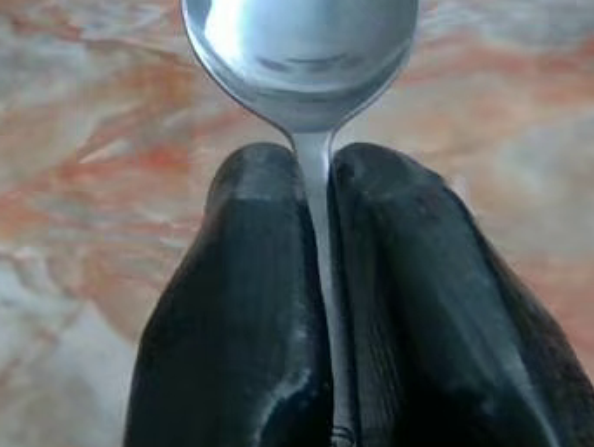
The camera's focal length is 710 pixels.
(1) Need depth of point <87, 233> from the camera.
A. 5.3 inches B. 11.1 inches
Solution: B.
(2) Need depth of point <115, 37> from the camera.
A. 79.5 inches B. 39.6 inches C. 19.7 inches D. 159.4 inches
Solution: C.
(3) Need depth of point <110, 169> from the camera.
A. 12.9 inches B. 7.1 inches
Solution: A.
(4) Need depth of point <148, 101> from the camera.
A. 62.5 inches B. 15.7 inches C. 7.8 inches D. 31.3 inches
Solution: B.
